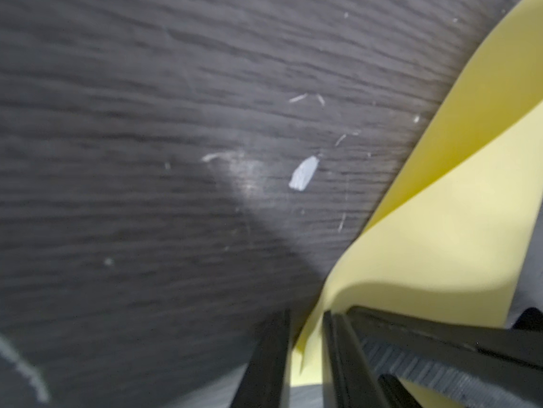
I'm aiming for the yellow paper at pixel <433, 261>: left or right from here?
Answer:
right
Along the approach vector, what's the offset from the TCP to the yellow paper at pixel <433, 261>? (in m)
Answer:
about 0.013 m
Homework: in the wrist camera image, how far above or below the gripper axis is the yellow paper at pixel <433, 261>? (in m)
Answer:
up 0.016 m
